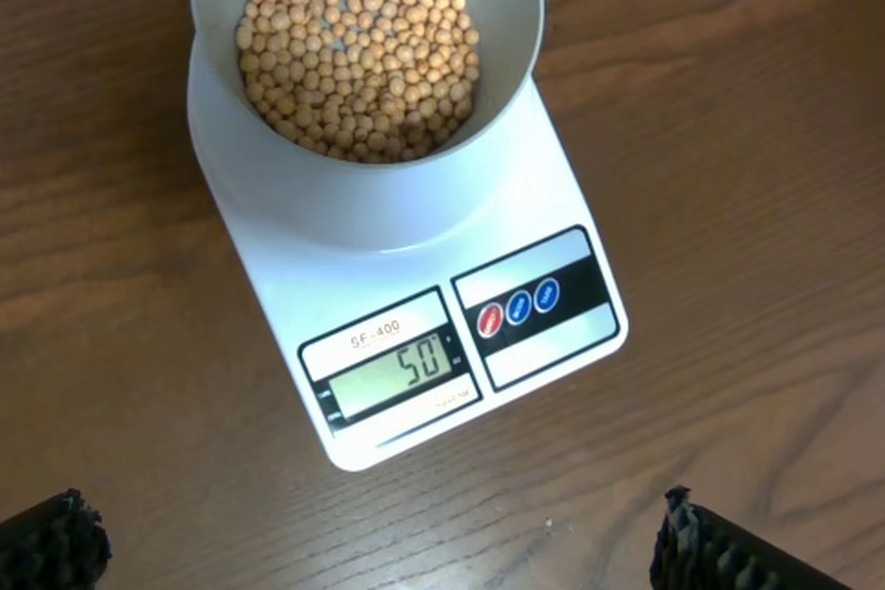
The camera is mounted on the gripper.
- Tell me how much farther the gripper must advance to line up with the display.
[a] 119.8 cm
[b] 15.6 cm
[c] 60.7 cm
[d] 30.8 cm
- [b] 15.6 cm
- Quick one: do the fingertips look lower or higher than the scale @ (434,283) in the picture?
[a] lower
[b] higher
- [a] lower
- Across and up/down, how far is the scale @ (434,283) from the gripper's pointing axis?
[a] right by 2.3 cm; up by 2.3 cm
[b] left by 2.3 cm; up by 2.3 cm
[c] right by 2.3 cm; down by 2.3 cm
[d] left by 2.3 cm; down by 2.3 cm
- [c] right by 2.3 cm; down by 2.3 cm
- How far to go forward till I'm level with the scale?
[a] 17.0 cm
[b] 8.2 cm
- [a] 17.0 cm
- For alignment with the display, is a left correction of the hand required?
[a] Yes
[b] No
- [b] No
